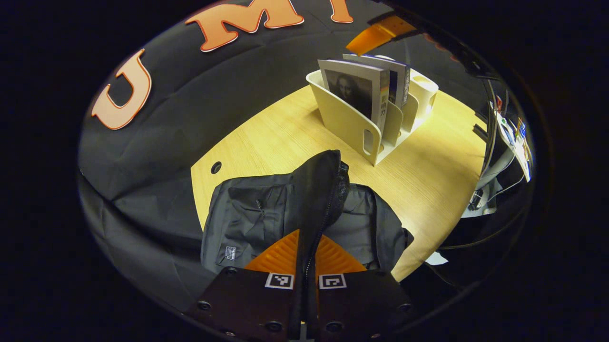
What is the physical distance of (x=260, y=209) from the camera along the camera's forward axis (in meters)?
0.322

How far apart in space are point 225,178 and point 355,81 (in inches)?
19.13

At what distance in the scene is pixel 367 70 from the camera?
177mm

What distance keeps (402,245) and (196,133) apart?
73.9cm

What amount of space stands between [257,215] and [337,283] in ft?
0.924

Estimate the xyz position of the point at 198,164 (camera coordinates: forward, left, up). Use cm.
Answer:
(56.3, 46.6, 5.0)

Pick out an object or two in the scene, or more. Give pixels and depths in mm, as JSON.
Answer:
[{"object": "schoolbag", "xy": [247, 218], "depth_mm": 310}, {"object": "table", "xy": [428, 175], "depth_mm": 290}]

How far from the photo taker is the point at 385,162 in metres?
0.345

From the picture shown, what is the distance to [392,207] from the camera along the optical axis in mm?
291

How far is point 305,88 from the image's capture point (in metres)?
0.592

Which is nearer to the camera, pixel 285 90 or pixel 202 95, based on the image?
pixel 202 95

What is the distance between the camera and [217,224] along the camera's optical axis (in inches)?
11.57

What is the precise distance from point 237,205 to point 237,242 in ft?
0.325

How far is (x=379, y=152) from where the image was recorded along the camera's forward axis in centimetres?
36.0

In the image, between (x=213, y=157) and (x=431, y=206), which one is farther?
(x=213, y=157)

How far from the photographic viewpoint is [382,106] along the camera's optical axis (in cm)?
23.7

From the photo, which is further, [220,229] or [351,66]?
[220,229]

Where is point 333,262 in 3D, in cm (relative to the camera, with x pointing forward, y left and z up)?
(8.7, -2.1, -6.9)
